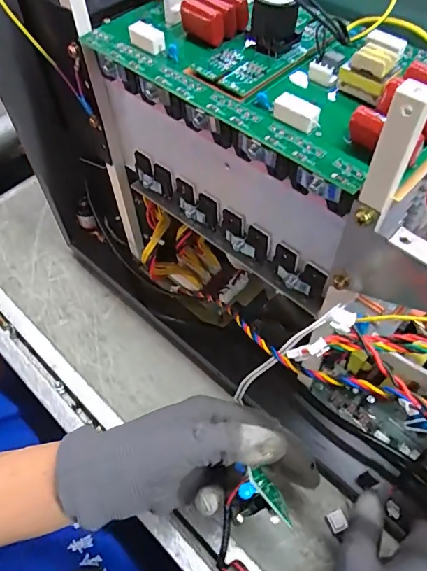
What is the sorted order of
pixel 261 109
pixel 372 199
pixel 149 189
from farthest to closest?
pixel 149 189 > pixel 261 109 > pixel 372 199

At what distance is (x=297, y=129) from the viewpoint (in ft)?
0.715

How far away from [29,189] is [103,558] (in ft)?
1.365

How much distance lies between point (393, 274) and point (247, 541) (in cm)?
23.0

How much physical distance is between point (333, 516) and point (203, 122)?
11.83 inches

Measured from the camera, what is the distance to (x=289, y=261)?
286 mm

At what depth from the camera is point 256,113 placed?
0.751 feet

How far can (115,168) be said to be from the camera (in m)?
0.371

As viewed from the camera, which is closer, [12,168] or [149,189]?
[149,189]

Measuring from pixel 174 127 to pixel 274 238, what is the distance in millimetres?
123

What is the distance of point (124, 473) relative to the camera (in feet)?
0.910

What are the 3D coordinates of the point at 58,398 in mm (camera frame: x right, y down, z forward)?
(-140, 102, 408)

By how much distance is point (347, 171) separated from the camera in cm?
20.4

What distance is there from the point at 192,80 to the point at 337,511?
12.69 inches

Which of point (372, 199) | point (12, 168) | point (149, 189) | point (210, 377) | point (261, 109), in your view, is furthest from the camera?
point (12, 168)

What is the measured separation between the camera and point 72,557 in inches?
16.93

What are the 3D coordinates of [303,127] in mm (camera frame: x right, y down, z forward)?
(45, -79, 217)

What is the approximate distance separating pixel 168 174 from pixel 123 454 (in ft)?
0.645

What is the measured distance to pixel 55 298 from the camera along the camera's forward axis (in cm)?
46.9

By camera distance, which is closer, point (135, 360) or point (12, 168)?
point (135, 360)

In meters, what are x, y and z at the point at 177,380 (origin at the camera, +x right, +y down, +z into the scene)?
(-0.032, 0.087, 0.409)

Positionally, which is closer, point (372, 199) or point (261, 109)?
point (372, 199)

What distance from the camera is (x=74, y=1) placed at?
26.6 centimetres
